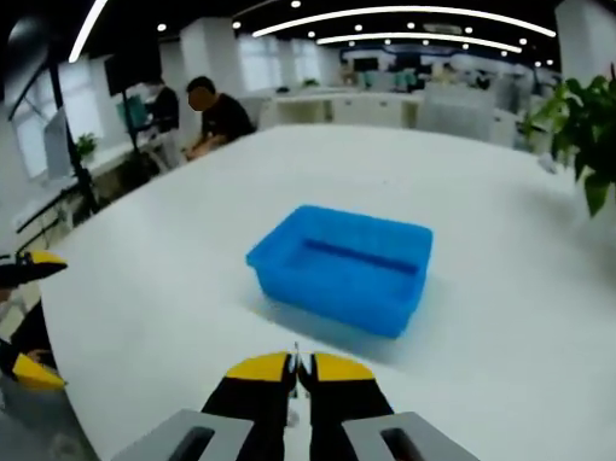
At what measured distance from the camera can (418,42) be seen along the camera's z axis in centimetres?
383.5

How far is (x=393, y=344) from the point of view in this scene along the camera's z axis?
0.692 ft

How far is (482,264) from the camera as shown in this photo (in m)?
0.28

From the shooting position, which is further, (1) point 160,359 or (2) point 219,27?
(2) point 219,27

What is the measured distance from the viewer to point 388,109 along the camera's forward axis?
2.23 meters

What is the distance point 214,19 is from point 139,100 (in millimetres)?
2615

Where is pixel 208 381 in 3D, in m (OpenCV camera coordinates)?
(-0.089, 0.139, 0.191)

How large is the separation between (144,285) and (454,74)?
225.50 inches

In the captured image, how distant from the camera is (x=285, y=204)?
1.511ft

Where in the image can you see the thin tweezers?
(295, 356)

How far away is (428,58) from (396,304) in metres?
5.69

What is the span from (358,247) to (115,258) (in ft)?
1.36

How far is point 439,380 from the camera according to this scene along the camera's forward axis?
0.559 ft

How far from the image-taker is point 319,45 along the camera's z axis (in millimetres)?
5085

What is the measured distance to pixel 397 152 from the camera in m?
0.66

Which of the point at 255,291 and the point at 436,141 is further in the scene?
the point at 436,141

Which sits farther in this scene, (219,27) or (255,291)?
(219,27)

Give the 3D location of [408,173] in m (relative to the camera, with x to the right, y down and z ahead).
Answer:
(0.227, -0.127, 0.533)
